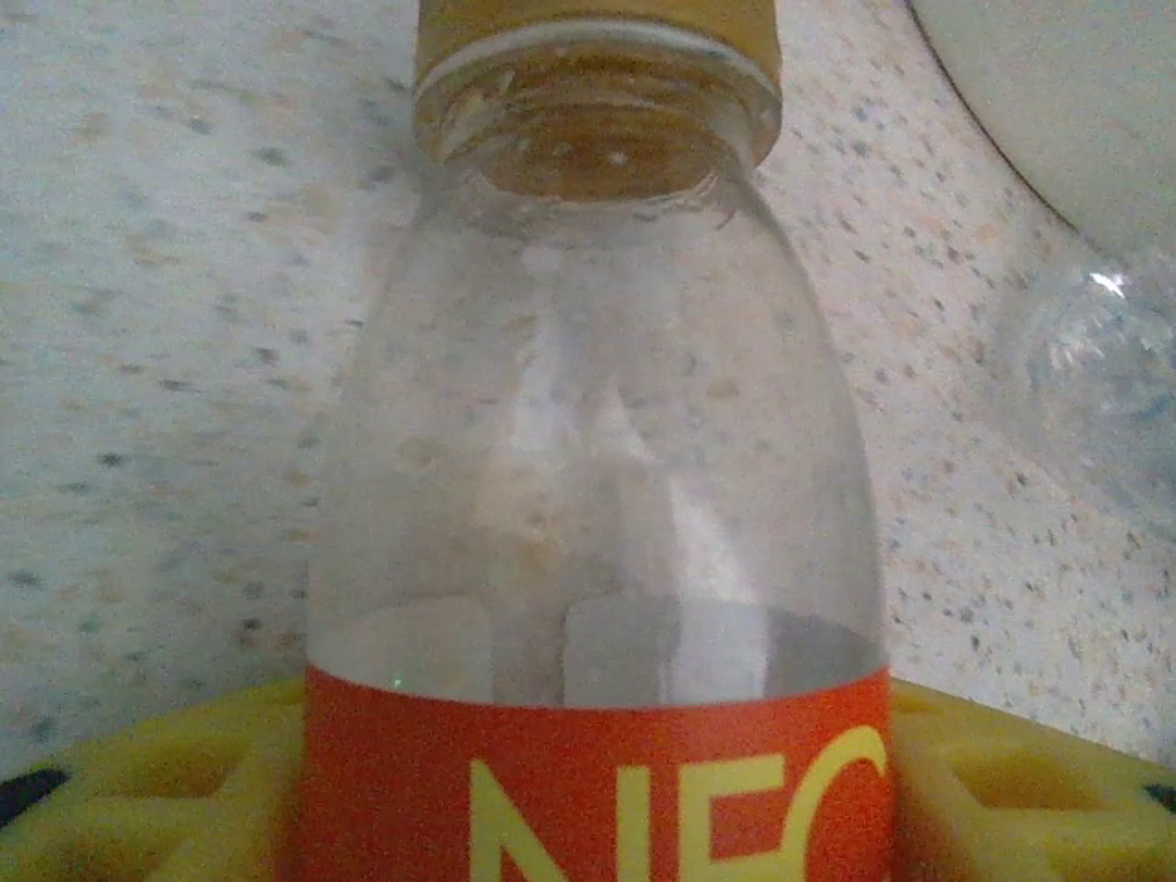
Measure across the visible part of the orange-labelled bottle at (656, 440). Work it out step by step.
Physical size ~ 5.4 cm
Opposite edges: (333, 440), (860, 440)
Apparent size = 860 - 333 = 527 px
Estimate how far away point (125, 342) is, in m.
0.085
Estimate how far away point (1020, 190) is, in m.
0.152
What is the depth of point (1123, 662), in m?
0.156
